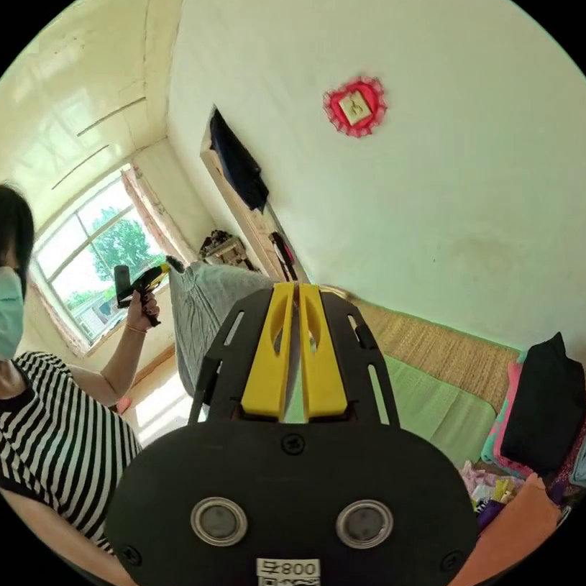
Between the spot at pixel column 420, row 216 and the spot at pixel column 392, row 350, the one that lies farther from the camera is the spot at pixel column 392, row 350.
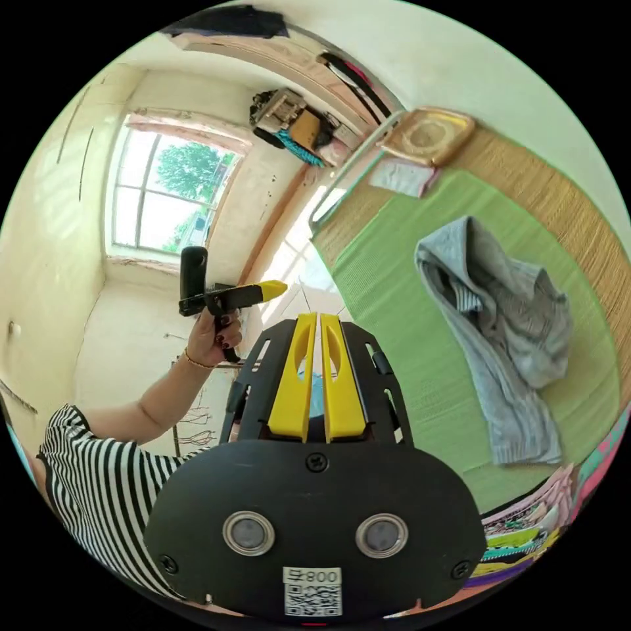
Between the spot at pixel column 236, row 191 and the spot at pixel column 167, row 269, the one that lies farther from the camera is the spot at pixel column 167, row 269.
